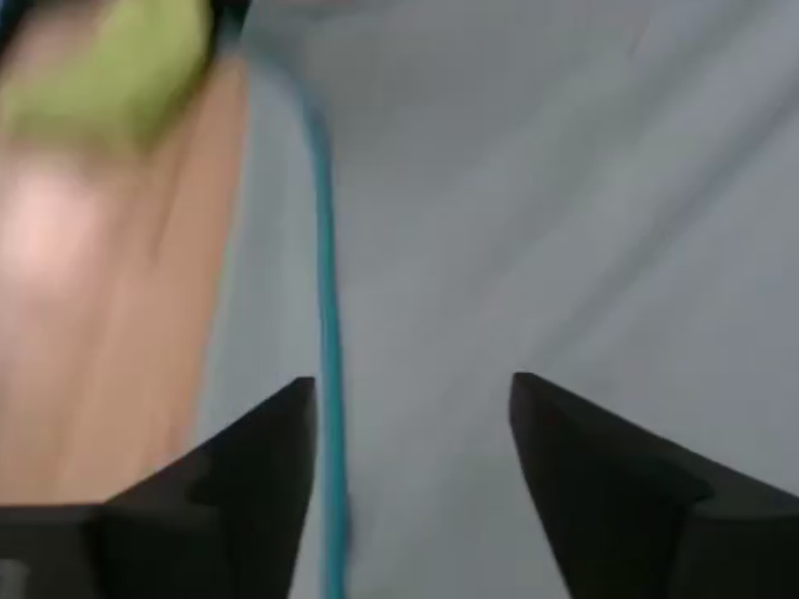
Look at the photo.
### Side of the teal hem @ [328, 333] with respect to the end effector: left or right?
Left.

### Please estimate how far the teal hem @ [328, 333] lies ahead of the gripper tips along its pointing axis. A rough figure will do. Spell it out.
Eighty-four millimetres.

